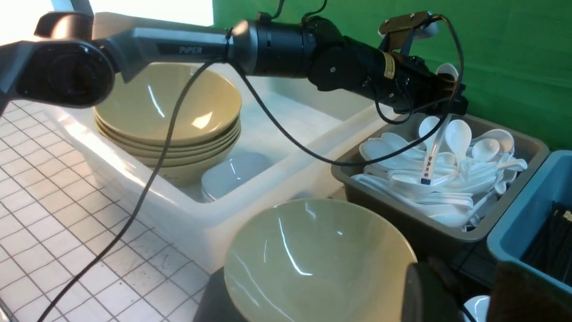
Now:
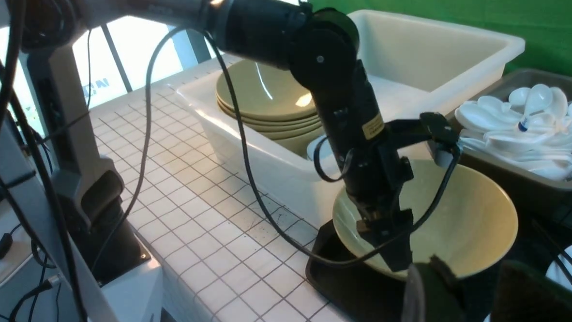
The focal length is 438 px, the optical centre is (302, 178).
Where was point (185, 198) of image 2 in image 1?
[50, 231]
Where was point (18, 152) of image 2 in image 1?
moved
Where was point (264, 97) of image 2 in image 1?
[155, 114]
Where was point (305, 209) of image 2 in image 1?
[195, 251]
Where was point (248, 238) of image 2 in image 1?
[124, 285]
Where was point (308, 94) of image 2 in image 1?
[208, 114]
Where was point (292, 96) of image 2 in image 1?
[187, 115]
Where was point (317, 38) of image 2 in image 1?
moved
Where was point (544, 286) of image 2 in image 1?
on the gripper
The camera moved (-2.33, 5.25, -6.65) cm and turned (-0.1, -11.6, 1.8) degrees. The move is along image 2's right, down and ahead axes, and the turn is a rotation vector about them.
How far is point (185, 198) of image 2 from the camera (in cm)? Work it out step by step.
Match in image 1: (50, 231)
Lens distortion: small
Corrected for the turn = (50, 231) rotated by (0.1, 11.6, -1.8) degrees = (159, 232)
Disparity in y = 232 - 198 = 34 px
Pixels from centre = 232 - 178 = 54 px
Depth = (focal length * move down - pixels from centre * move ahead) / disparity = (438 * 5.25 - 54 * (-6.65)) / 34 = (2299.5 - (-359.1)) / 34 = 2658.6 / 34 = 78.2 cm
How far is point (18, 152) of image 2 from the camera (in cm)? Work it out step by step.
Match in image 1: it moved, so can't triangulate
Depth: about 26.1 cm
